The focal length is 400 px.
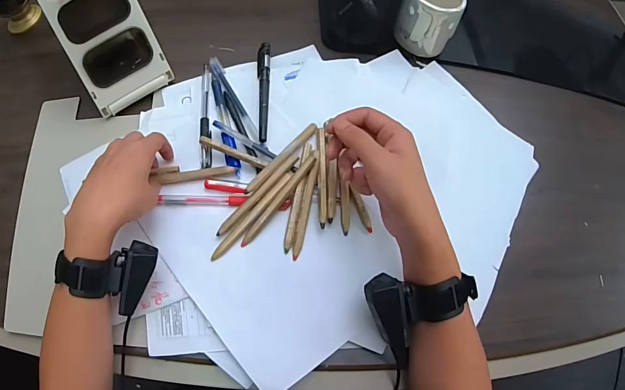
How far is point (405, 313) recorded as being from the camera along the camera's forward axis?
0.34m

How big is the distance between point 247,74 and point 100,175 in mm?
237

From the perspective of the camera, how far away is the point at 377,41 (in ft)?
1.71

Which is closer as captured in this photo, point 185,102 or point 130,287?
point 130,287

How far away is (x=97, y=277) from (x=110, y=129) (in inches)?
9.11

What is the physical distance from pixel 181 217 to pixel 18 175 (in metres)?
0.24

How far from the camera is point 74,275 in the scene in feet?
0.94

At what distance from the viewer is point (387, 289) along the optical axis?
0.34 meters

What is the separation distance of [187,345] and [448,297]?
25.3 cm

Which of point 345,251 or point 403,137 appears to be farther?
point 345,251

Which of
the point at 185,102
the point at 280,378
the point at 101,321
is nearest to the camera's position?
the point at 101,321

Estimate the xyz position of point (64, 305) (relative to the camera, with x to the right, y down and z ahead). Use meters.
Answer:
(-0.211, 0.097, 0.289)

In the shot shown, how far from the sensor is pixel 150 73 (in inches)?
17.83

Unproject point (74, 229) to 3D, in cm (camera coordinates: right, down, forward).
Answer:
(-20.0, 2.9, 29.7)

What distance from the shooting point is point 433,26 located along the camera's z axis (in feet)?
1.55

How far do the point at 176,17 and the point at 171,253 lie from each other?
371mm

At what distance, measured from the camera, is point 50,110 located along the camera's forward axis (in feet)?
1.50

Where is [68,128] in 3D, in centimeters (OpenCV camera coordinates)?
(-31.4, -9.1, 44.9)

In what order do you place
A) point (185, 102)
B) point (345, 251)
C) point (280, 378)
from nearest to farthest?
1. point (280, 378)
2. point (345, 251)
3. point (185, 102)

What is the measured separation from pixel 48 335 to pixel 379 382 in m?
0.34

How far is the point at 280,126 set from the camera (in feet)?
1.52

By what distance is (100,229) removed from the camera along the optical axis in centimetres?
29.5

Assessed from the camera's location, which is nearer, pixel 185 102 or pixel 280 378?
pixel 280 378
